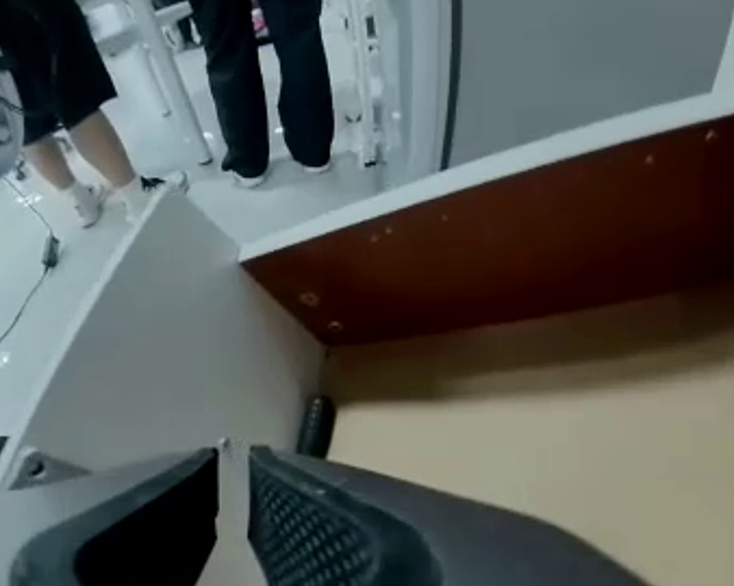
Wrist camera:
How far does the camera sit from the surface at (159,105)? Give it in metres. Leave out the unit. 1.447
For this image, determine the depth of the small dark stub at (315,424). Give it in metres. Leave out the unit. 0.201
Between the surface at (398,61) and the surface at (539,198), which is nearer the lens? surface at (539,198)
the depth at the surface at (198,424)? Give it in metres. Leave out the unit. 0.127
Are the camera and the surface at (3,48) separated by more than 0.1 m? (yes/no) yes
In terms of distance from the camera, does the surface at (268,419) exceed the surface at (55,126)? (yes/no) no
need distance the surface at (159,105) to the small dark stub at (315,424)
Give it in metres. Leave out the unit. 2.021
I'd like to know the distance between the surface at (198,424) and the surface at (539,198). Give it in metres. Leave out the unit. 0.165
